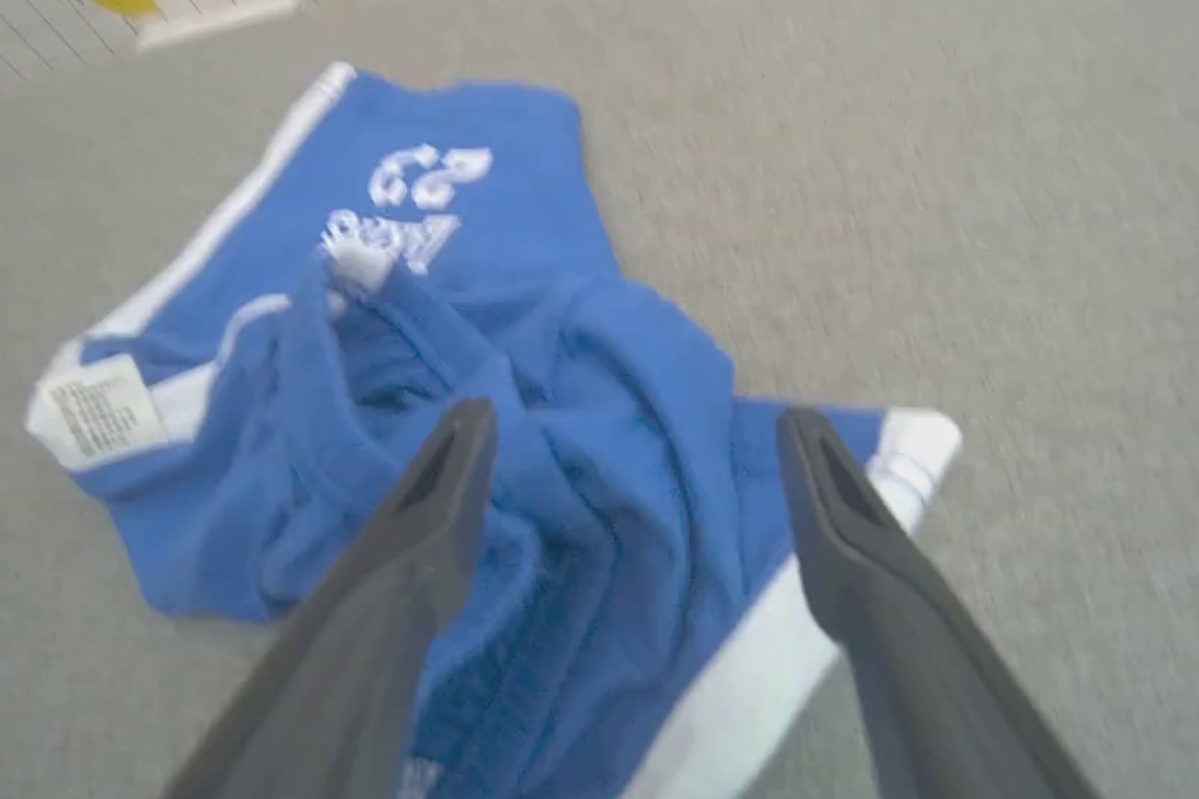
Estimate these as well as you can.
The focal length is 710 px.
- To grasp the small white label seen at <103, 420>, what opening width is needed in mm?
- 34 mm
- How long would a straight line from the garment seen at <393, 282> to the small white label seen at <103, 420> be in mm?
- 97 mm
